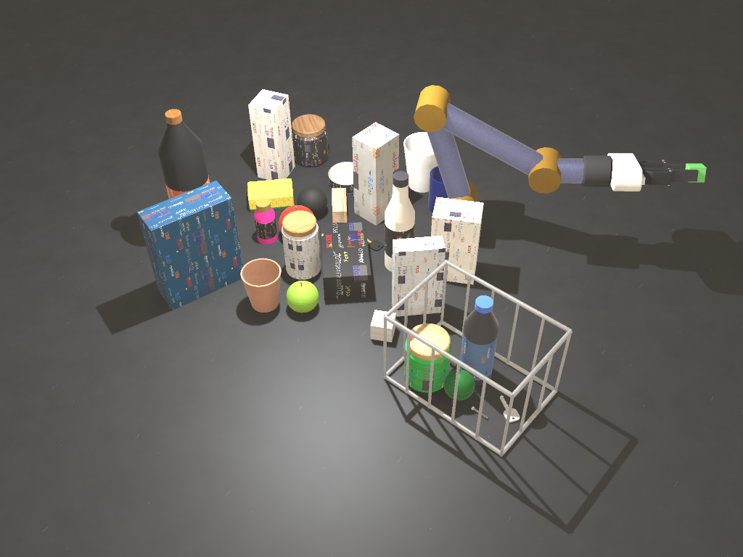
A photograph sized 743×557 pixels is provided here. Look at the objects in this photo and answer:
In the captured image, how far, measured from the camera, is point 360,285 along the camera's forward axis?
5.288 ft

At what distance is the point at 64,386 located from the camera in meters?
1.486

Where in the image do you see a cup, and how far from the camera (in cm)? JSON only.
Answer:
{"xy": [261, 276], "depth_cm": 162.1}

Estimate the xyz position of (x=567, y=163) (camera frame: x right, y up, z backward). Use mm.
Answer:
(372, 219, -1551)

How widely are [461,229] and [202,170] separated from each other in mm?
529

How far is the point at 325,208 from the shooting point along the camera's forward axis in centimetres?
180.2

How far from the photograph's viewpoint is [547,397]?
4.759 ft

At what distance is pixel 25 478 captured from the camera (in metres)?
1.353

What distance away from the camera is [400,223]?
1.589 m

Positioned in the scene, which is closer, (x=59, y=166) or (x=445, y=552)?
(x=445, y=552)

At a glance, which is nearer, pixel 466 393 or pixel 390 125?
pixel 466 393

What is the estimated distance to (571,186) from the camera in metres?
1.883

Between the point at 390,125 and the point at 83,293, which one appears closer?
the point at 83,293

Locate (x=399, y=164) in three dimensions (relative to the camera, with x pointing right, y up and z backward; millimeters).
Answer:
(67, 273, -1948)

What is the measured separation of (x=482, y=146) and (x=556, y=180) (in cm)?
15.4

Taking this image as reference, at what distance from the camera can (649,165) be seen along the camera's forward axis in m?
1.559

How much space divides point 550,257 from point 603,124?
0.529m

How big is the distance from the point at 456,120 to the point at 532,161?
0.165m

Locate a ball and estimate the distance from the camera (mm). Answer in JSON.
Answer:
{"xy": [313, 199], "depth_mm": 1768}
